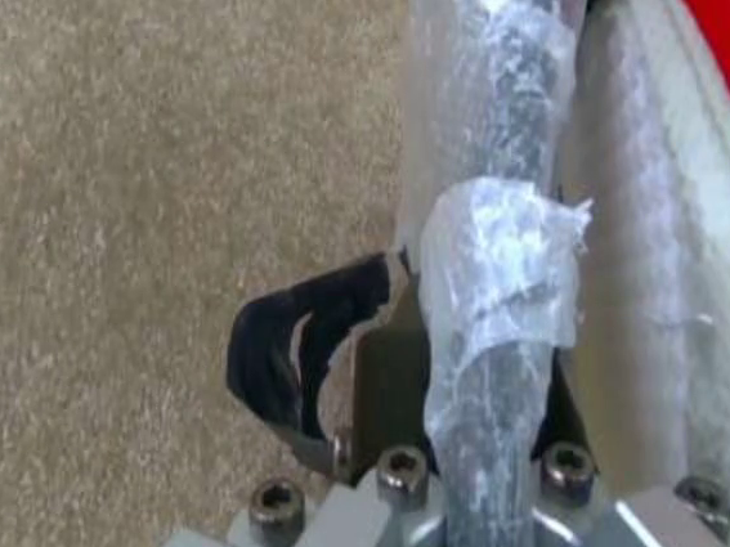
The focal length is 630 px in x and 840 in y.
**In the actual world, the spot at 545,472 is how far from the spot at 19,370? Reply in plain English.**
Close to 27.1 cm.

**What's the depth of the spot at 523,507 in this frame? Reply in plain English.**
9.9 cm from the camera.

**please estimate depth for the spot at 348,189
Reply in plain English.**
The spot at 348,189 sits about 38.4 cm away.

